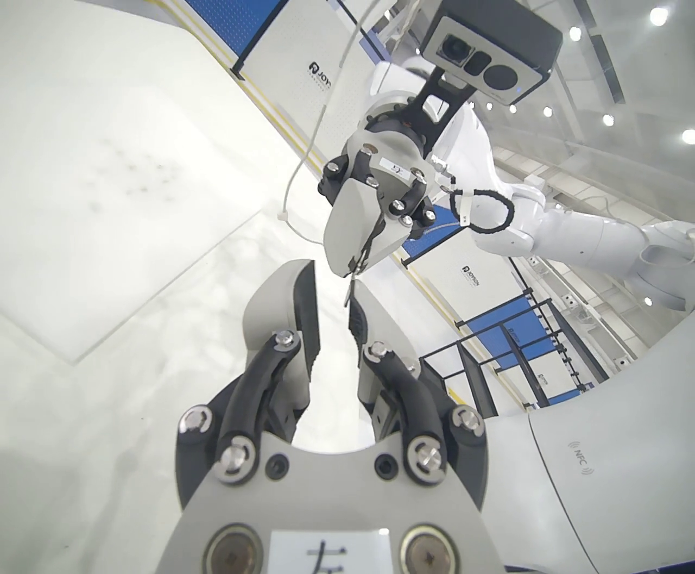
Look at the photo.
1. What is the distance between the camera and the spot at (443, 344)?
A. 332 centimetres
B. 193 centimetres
A
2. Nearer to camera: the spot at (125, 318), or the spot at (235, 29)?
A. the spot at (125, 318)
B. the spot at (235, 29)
A
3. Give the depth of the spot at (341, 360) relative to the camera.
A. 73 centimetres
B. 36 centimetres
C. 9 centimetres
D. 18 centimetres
B
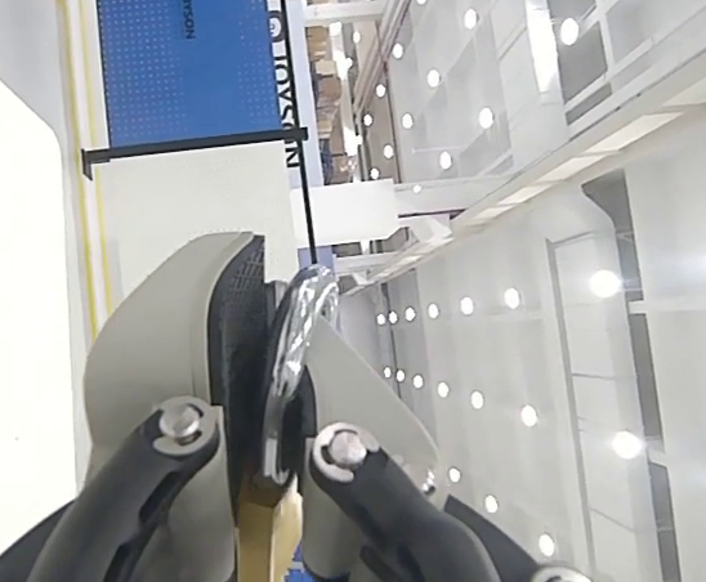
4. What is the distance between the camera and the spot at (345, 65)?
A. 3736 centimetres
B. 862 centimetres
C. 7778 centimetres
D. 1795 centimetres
B
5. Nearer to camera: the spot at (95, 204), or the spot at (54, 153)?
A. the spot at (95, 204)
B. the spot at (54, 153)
B
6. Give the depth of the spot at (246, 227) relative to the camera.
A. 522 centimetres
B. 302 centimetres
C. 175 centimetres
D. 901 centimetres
B
